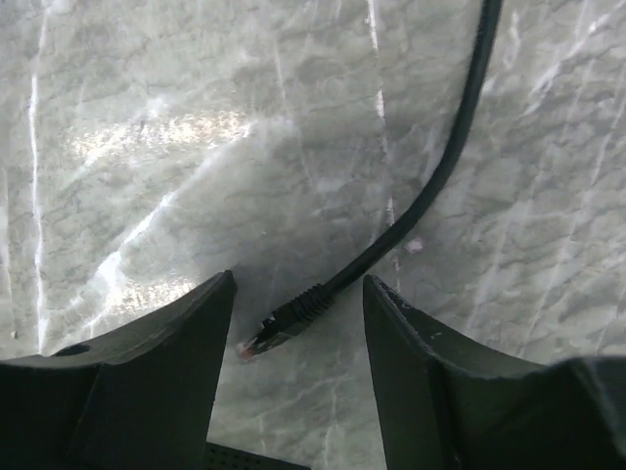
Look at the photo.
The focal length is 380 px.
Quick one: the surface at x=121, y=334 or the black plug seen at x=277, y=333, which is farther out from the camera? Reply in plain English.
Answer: The more distant is the black plug seen at x=277, y=333.
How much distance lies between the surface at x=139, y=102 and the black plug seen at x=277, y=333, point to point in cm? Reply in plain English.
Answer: It comes to 10.1 centimetres.
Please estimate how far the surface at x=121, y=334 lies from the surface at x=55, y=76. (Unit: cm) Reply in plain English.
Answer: Around 10.2 centimetres, point to point.
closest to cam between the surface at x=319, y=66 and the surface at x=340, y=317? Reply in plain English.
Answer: The surface at x=319, y=66 is nearer the lens.
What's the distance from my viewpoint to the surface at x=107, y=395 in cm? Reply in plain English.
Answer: Roughly 6.1 centimetres.
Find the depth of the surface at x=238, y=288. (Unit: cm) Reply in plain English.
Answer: Roughly 15.4 centimetres.
